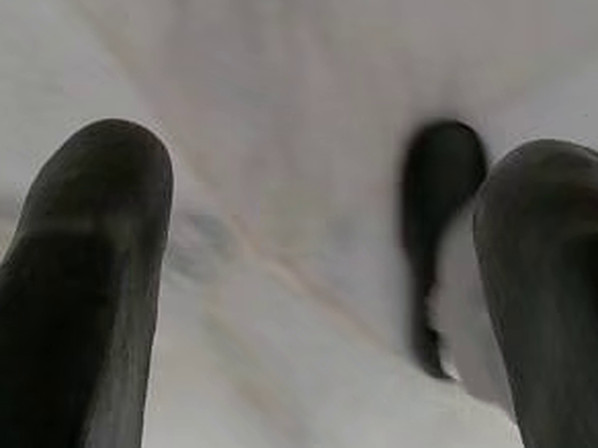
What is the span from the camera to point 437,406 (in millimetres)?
665

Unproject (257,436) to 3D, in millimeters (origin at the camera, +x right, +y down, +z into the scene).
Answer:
(-34, 167, 674)

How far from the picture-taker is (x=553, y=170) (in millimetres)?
94

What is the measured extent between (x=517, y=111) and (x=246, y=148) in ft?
0.68

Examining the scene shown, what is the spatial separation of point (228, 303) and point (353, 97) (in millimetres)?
188

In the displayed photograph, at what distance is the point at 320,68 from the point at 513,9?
15.1 centimetres

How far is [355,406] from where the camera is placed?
667 millimetres

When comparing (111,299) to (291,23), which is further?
(291,23)

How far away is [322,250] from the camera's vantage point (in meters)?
0.65

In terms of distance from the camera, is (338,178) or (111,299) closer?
(111,299)

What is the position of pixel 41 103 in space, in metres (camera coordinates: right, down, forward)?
(-0.203, -0.095, 0.644)

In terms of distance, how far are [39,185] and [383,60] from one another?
55.9 cm

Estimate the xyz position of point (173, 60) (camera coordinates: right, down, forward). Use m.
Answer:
(-0.098, -0.128, 0.637)

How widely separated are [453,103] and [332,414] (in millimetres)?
260

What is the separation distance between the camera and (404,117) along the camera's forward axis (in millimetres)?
635

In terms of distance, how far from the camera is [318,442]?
0.67m

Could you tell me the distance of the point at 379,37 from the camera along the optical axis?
62.8cm

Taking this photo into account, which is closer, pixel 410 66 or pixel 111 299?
pixel 111 299

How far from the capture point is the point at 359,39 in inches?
24.77

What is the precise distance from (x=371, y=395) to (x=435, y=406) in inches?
1.95

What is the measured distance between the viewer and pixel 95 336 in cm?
6.5
